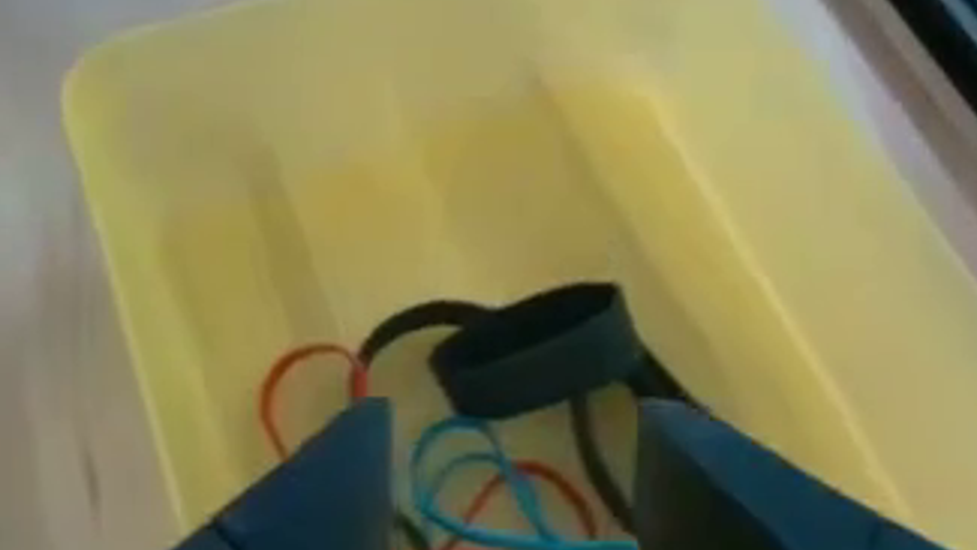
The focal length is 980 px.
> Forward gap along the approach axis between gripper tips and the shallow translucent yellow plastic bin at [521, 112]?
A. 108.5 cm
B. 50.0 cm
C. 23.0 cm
C
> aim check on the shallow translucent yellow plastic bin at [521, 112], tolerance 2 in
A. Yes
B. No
A
